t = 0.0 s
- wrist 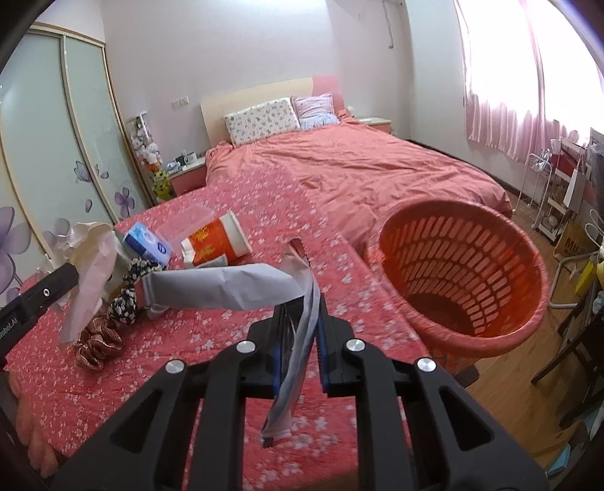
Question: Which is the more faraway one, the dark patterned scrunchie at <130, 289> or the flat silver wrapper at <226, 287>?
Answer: dark patterned scrunchie

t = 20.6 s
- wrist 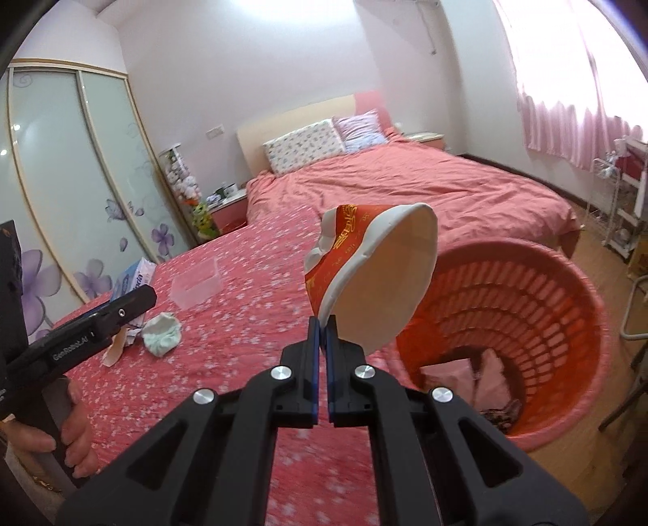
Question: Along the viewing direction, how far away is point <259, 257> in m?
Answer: 0.417

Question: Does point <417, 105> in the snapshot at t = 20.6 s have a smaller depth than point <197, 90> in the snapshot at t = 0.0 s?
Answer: no

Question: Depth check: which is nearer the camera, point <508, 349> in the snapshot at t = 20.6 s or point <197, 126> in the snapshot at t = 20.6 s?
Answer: point <508, 349> in the snapshot at t = 20.6 s

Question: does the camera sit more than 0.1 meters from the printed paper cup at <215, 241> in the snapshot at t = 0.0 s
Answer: yes

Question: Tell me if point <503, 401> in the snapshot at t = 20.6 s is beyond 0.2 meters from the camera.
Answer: yes

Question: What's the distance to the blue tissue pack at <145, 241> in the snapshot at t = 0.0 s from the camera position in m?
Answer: 0.265

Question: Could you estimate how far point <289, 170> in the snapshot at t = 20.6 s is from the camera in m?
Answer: 2.034

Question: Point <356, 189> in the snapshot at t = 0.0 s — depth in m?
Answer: 0.912

